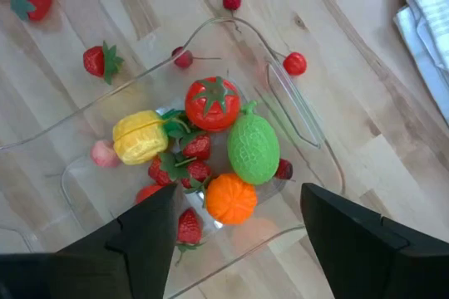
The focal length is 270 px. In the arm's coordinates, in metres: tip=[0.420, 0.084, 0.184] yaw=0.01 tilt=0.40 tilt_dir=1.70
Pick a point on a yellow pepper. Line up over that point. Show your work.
Yellow pepper: pixel (138, 133)
Spot straight below the gripper: (240, 174)
Offset right in the image: about -0.097 m
Offset up in the image: about 0.039 m
Image right, in the arm's axes = (cos(yaw), sin(yaw)) = (cos(0.01), sin(0.01)) = (1.000, 0.010)
Image up, in the arm's axes = (-sin(yaw), cos(yaw)) = (-0.010, 1.000)
Move = offset right * image right + offset up * image up = -0.097 * (1.000, 0.010) + 0.039 * (-0.010, 1.000) = (-0.097, 0.038) m
New position = tip + move = (0.420, 0.084) + (-0.097, 0.038) = (0.323, 0.122) m
Distance to move = sqrt((-0.097)^2 + 0.038^2) = 0.104 m
Already lined up (within 0.02 m)? 0.104 >= 0.02, so no
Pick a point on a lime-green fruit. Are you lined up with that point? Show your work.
Lime-green fruit: pixel (253, 144)
Spot straight below the gripper: (240, 174)
Offset right in the image: about 0.012 m
Offset up in the image: about 0.028 m
Image right, in the arm's axes = (cos(yaw), sin(yaw)) = (cos(0.01), sin(0.01)) = (1.000, 0.010)
Image up, in the arm's axes = (-sin(yaw), cos(yaw)) = (-0.010, 1.000)
Move = offset right * image right + offset up * image up = 0.012 * (1.000, 0.010) + 0.028 * (-0.010, 1.000) = (0.012, 0.028) m
New position = tip + move = (0.420, 0.084) + (0.012, 0.028) = (0.432, 0.112) m
Distance to move = sqrt(0.012^2 + 0.028^2) = 0.030 m
Lined up (within 0.02 m)? 0.030 >= 0.02, so no
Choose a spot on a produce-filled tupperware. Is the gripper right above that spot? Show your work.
Produce-filled tupperware: pixel (41, 198)
Spot straight below the gripper: (240, 174)
Offset right in the image: about -0.220 m
Offset up in the image: about -0.029 m
Image right, in the arm's axes = (cos(yaw), sin(yaw)) = (cos(0.01), sin(0.01)) = (1.000, 0.010)
Image up, in the arm's axes = (-sin(yaw), cos(yaw)) = (-0.010, 1.000)
Move = offset right * image right + offset up * image up = -0.220 * (1.000, 0.010) + (-0.029) * (-0.010, 1.000) = (-0.220, -0.031) m
New position = tip + move = (0.420, 0.084) + (-0.220, -0.031) = (0.200, 0.053) m
Distance to move = sqrt((-0.220)^2 + (-0.031)^2) = 0.222 m
Lined up (within 0.02 m)? 0.222 >= 0.02, so no
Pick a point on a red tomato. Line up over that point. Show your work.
Red tomato: pixel (212, 96)
Spot straight below the gripper: (240, 174)
Offset right in the image: about -0.025 m
Offset up in the image: about 0.071 m
Image right, in the arm's axes = (cos(yaw), sin(yaw)) = (cos(0.01), sin(0.01)) = (1.000, 0.010)
Image up, in the arm's axes = (-sin(yaw), cos(yaw)) = (-0.010, 1.000)
Move = offset right * image right + offset up * image up = -0.025 * (1.000, 0.010) + 0.071 * (-0.010, 1.000) = (-0.026, 0.071) m
New position = tip + move = (0.420, 0.084) + (-0.026, 0.071) = (0.394, 0.155) m
Distance to move = sqrt((-0.026)^2 + 0.071^2) = 0.076 m
Already lined up (within 0.02 m)? 0.076 >= 0.02, so no
